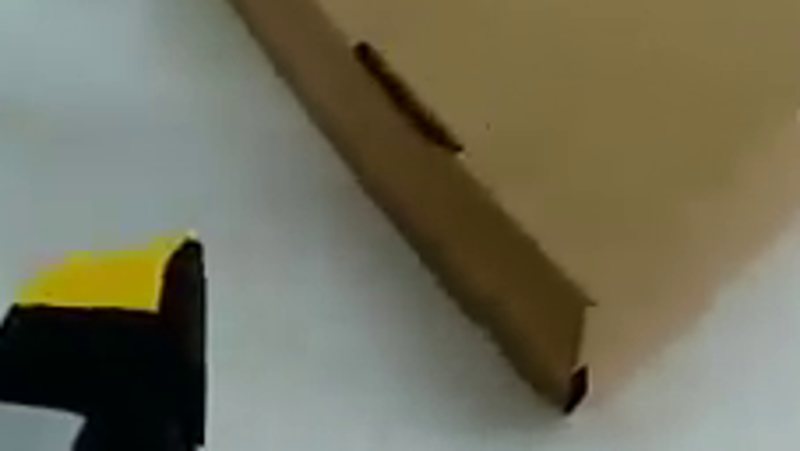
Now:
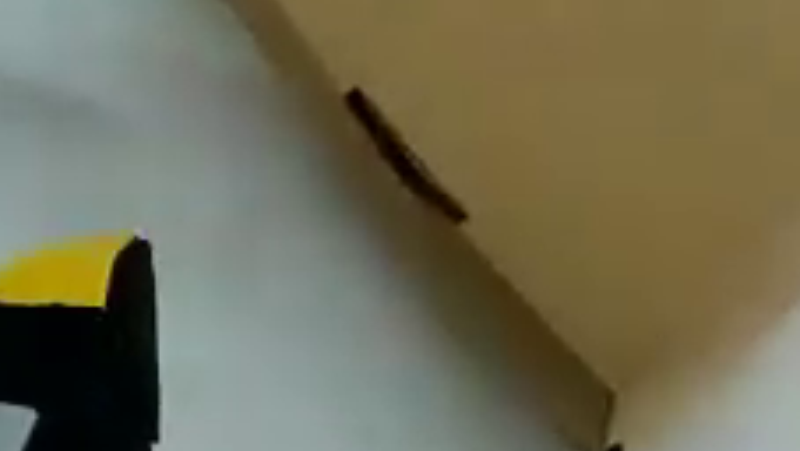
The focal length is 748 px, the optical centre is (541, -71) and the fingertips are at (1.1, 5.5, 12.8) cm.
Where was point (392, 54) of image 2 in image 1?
[397, 16]
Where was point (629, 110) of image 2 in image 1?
[601, 67]
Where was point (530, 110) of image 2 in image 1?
[516, 65]
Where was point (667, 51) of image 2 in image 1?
[635, 20]
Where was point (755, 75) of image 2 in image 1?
[710, 44]
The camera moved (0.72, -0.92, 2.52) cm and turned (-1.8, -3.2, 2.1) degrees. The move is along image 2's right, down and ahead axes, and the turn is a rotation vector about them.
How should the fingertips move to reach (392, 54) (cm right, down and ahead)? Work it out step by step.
In image 1: (397, 16)
Lens distortion: small
Without the rotation = (397, 16) rotated by (1.8, 3.2, -2.1) degrees = (443, -4)
Parallax in y = -4 − 54 = -58 px
Pixels from centre = -4 − (-71) = 67 px
Depth = (focal length × move down − pixels from centre × move ahead) / parallax = (748 × (-0.92) − 67 × 2.52) / (-58) = (-688.16 − 168.84) / (-58) = -857 / (-58) = 14.8 cm
Right of the camera = (x − centre x) × depth / focal length = (392 − 541) × 14.8 / 748 = -2.9 cm
Down from the camera = (y − centre y) × depth / focal length = (54 − (-71)) × 14.8 / 748 = 2.5 cm
From the fingertips = (right, down, depth) − fingertips = (-2.9, 2.5, 14.8) − (1.1, 5.5, 12.8) = (-4.0, -3.0, 2.0) cm
Would closing now pinch that exact spot? no
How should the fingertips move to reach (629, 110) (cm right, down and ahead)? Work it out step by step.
In image 1: (601, 67)
Lens distortion: small
Without the rotation = (601, 67) rotated by (1.8, 3.2, -2.1) degrees = (647, 41)
Parallax in y = 41 − 110 = -69 px
Pixels from centre = 41 − (-71) = 112 px
Depth = (focal length × move down − pixels from centre × move ahead) / parallax = (748 × (-0.92) − 112 × 2.52) / (-69) = (-688.16 − 282.24) / (-69) = -970.4 / (-69) = 14.1 cm
Right of the camera = (x − centre x) × depth / focal length = (629 − 541) × 14.1 / 748 = 1.7 cm
Down from the camera = (y − centre y) × depth / focal length = (110 − (-71)) × 14.1 / 748 = 3.4 cm
From the fingertips = (right, down, depth) − fingertips = (1.7, 3.4, 14.1) − (1.1, 5.5, 12.8) = (0.6, -2.1, 1.3) cm
Would closing now pinch that exact spot? no
